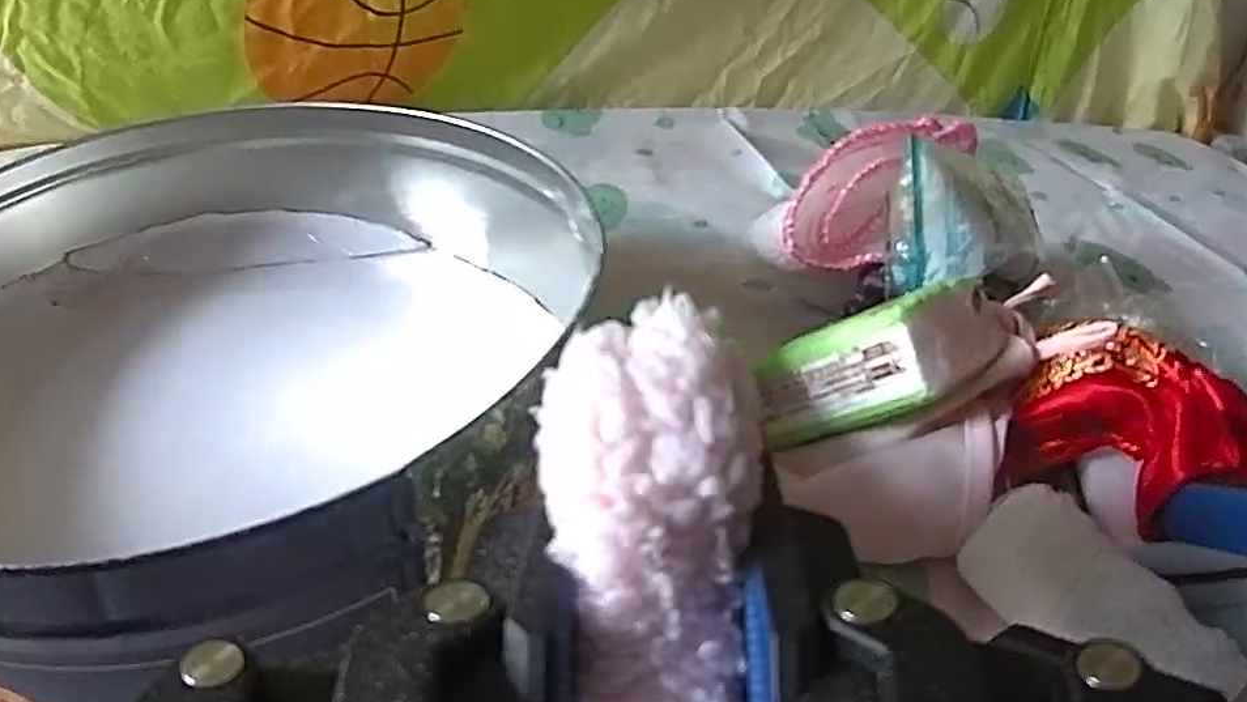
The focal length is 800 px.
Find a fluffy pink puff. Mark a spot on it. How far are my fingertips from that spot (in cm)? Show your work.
Where the fingertips would meet: at (659, 456), depth ≈ 13.1 cm
Fluffy pink puff: at (651, 425), depth ≈ 8.7 cm
Ahead = object depth - fingertip depth = 8.7 - 13.1 = -4.4 cm
Right of the fingertips ≈ -0.1 cm
Down from the fingertips ≈ -1.5 cm
Distance = sqrt(ahead^2 + right^2 + down^2) = sqrt((-4.4)^2 + (-0.1)^2 + (-1.5)^2) = 4.6 cm
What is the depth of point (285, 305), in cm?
27.9
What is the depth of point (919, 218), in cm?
22.6
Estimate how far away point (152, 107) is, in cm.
45.1
